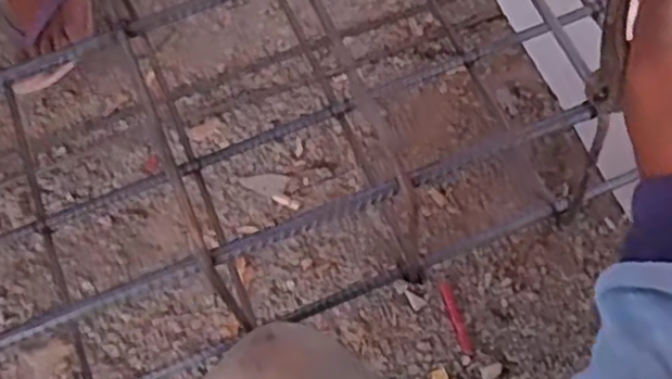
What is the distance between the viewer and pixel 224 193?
88.8 centimetres

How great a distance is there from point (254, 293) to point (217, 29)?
36.1cm

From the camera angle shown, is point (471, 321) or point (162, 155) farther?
point (162, 155)

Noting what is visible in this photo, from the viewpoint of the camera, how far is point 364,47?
953mm

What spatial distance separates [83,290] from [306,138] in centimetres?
30.3

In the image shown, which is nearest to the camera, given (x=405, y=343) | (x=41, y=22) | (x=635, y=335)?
(x=635, y=335)

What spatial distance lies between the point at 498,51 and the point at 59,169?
54.6 centimetres

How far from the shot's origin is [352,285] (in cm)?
83.2

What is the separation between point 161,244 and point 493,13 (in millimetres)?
491

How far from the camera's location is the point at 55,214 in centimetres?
88.8

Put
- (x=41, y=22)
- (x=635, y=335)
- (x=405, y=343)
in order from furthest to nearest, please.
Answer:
(x=41, y=22) > (x=405, y=343) > (x=635, y=335)

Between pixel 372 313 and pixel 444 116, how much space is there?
0.251m

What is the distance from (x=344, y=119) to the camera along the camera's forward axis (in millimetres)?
907

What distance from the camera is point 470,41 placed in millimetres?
944

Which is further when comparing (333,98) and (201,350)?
(333,98)

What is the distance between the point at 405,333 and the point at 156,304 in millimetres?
268

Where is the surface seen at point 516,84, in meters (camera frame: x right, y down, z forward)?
(0.215, -0.126, 0.908)

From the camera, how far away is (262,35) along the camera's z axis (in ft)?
3.214

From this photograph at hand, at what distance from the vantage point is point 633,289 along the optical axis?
30.9 cm

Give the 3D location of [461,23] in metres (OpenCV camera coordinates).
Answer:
(0.158, -0.208, 0.957)

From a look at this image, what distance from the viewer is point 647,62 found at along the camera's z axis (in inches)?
13.46

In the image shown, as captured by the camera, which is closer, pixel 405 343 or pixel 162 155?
pixel 405 343

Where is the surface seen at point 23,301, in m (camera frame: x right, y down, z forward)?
(-0.341, 0.122, 0.847)
